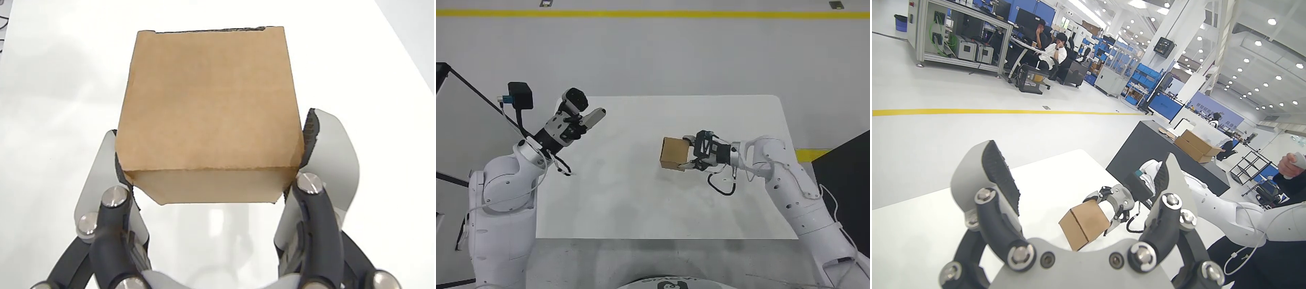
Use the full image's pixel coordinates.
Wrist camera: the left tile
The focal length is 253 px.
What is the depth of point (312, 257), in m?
0.07
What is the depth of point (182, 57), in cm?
12.4
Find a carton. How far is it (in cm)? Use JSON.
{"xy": [209, 98], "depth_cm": 11.2}
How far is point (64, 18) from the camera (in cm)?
36.7
